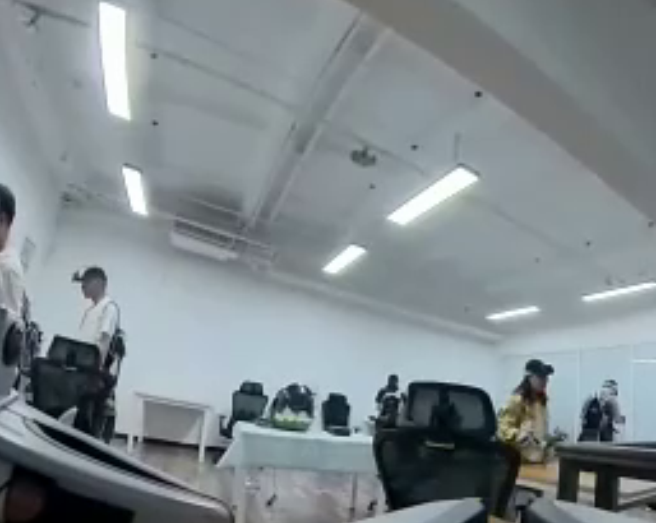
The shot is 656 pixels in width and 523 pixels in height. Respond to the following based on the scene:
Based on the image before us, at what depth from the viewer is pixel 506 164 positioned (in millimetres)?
3930

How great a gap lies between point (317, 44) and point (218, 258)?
13.981 feet

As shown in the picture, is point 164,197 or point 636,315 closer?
point 636,315

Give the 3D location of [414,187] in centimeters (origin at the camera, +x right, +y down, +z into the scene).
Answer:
(102.7, -94.1, 483.1)

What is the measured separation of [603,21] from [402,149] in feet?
9.489

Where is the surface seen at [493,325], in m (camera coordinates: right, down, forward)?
(2.690, 1.045, 5.990)

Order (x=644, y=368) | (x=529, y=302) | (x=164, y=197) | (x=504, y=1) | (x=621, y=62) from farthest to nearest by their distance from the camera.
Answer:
(x=164, y=197)
(x=529, y=302)
(x=644, y=368)
(x=621, y=62)
(x=504, y=1)

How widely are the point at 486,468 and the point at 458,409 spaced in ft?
0.753

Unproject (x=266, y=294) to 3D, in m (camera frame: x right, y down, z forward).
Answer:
(-1.019, 0.535, 6.857)

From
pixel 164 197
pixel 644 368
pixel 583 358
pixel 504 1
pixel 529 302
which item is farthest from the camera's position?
pixel 164 197

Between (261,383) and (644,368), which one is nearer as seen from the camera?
(644,368)

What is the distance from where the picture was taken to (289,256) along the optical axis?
6.936m

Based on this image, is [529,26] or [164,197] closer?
[529,26]

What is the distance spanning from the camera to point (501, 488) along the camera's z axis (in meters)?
1.075

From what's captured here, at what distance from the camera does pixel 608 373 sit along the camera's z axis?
14.345 ft

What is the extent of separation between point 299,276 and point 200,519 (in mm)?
6704

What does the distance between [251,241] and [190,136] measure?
84.18 inches

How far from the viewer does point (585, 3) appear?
1.361 meters

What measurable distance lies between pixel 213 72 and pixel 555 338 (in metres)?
5.451

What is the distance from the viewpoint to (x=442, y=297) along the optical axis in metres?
6.302

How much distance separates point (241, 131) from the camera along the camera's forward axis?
4.544 metres

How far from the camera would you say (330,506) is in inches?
143.71

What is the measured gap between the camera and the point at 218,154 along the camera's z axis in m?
5.082
